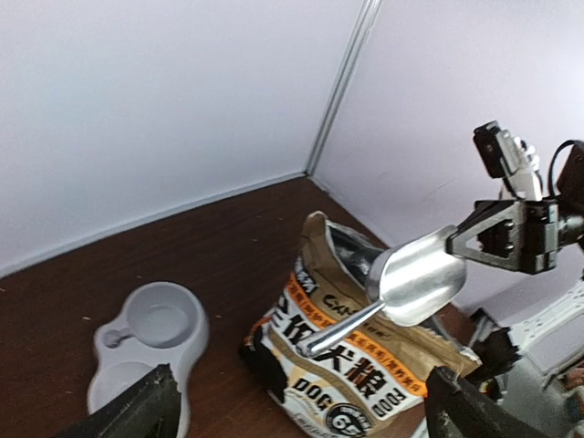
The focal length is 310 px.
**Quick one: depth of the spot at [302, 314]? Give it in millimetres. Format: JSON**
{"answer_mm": 321}

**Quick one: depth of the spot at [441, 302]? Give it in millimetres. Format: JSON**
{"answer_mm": 216}

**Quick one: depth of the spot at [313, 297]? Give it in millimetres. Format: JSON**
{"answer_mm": 311}

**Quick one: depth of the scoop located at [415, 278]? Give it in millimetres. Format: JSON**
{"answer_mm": 211}

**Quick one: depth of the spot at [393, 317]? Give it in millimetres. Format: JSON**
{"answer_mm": 194}

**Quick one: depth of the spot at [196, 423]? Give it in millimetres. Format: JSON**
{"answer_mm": 389}

